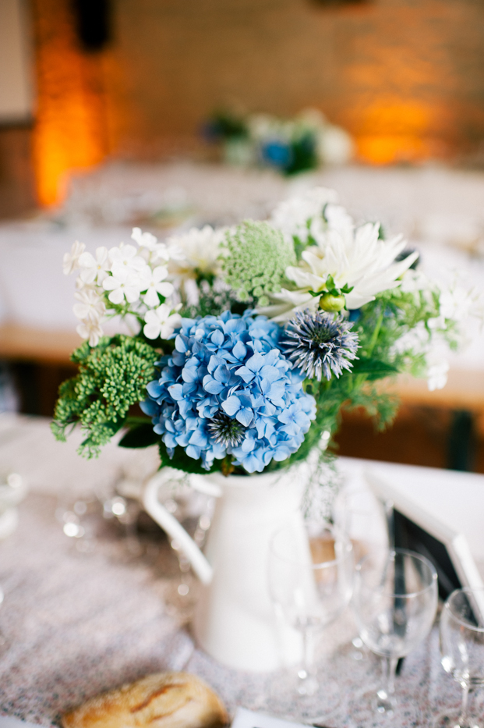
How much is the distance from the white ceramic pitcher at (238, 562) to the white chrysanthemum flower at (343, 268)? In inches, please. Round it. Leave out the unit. 12
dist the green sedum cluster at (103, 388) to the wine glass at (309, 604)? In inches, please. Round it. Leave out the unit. 12
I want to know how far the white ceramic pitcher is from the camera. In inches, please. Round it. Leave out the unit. 33
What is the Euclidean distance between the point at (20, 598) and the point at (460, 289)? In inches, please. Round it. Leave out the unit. 23
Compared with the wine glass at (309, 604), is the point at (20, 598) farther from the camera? Yes.
